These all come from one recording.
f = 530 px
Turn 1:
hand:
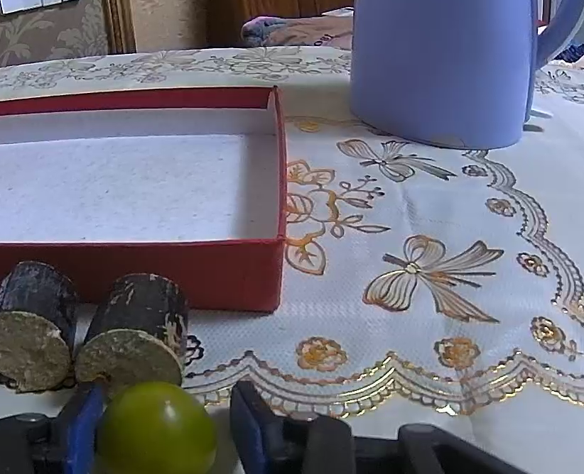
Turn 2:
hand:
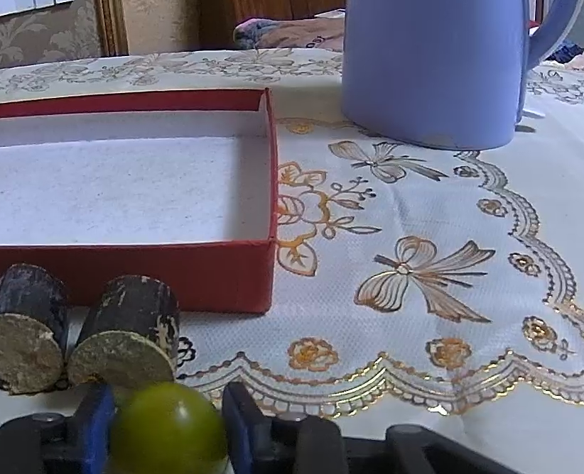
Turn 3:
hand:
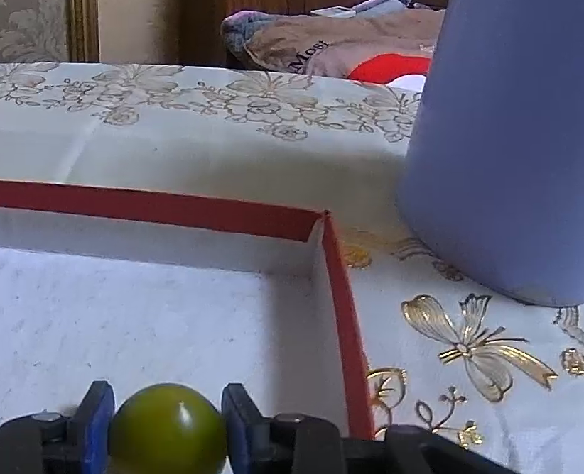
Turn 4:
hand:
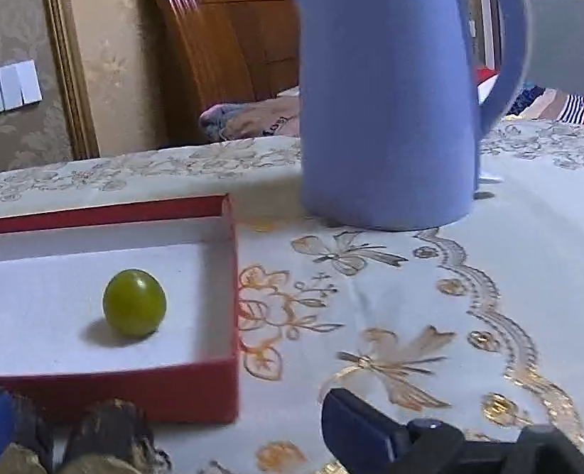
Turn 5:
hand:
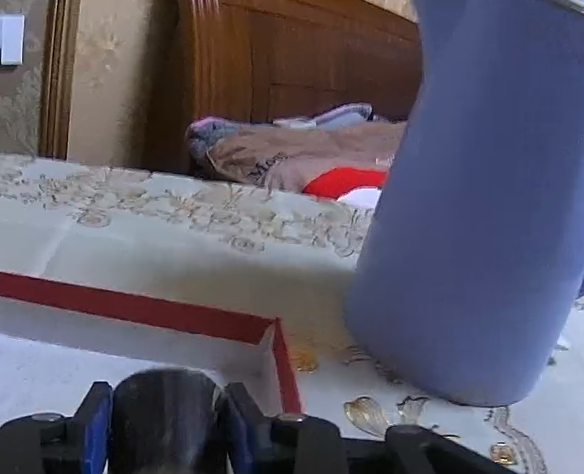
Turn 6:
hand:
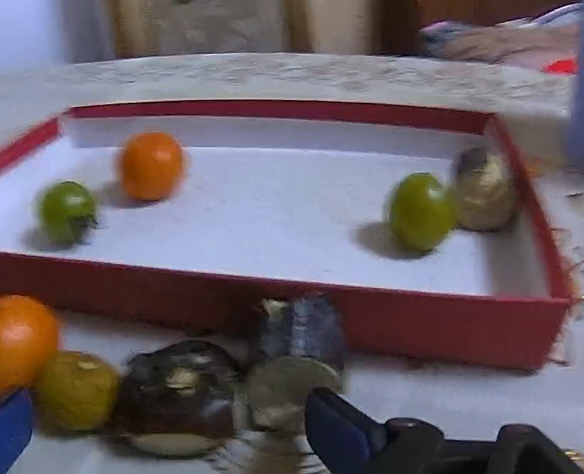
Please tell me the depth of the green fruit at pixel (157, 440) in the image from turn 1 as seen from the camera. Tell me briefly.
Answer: Approximately 11.2 centimeters.
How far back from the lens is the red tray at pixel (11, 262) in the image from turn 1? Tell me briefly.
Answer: Around 18.5 centimeters.
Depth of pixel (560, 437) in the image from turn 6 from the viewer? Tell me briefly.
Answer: Pixel (560, 437) in the image from turn 6 sits about 16.0 centimeters away.
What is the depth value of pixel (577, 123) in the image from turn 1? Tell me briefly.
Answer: It's 43.4 centimeters away.
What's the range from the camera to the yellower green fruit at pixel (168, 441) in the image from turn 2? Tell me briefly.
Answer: The depth is 11.2 centimeters.
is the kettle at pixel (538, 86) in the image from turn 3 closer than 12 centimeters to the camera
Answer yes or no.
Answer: no
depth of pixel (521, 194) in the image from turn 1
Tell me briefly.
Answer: That's 30.2 centimeters.
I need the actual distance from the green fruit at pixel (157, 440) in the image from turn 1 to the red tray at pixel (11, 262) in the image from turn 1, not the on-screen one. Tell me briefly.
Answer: Around 11.4 centimeters.
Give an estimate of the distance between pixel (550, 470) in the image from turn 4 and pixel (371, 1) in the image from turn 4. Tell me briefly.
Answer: 33.1 centimeters or so.
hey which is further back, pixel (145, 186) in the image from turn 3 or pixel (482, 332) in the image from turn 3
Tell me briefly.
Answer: Pixel (145, 186) in the image from turn 3 is the farther one.
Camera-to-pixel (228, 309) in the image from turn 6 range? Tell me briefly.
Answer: I'd estimate 19.6 centimeters.
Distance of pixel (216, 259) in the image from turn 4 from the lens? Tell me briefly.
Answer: About 34.5 centimeters.
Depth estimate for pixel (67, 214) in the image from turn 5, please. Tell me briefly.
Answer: Looks like 38.0 centimeters.
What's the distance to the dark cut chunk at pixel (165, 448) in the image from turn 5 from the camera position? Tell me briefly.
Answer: 11.0 centimeters or so.
